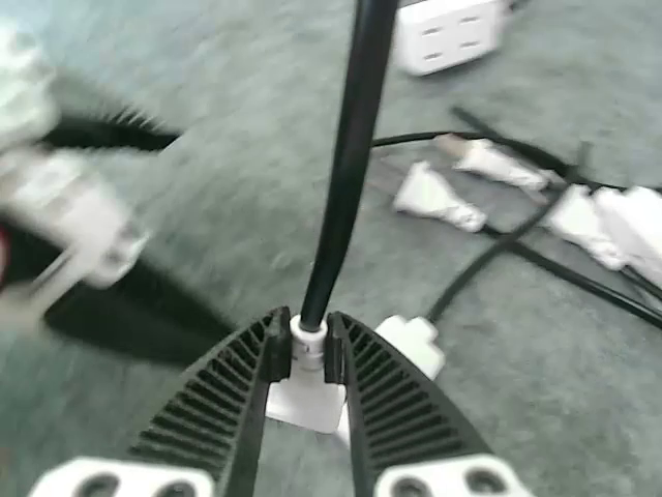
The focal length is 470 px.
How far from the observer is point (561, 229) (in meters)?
0.205

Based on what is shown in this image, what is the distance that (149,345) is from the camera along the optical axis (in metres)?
0.132

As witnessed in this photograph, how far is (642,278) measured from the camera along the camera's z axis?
0.667 ft

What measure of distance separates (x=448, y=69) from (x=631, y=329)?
0.489ft

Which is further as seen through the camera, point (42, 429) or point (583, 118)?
point (583, 118)

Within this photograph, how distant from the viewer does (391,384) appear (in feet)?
0.336

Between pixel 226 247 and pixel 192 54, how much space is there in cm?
11.1

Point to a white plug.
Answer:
(305, 402)

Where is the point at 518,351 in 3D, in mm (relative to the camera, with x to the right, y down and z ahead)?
(83, 47, 203)

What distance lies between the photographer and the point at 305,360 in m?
0.127

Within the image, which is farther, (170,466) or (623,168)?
(623,168)

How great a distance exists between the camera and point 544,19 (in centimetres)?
25.5

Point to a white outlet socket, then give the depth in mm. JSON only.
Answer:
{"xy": [450, 31], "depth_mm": 215}

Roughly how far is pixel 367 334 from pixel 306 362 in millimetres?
20

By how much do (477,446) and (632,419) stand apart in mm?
157

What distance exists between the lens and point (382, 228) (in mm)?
212

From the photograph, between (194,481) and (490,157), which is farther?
(490,157)

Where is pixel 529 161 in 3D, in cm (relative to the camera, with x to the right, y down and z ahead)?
(9.4, -3.8, 21.8)

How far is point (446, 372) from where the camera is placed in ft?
0.658
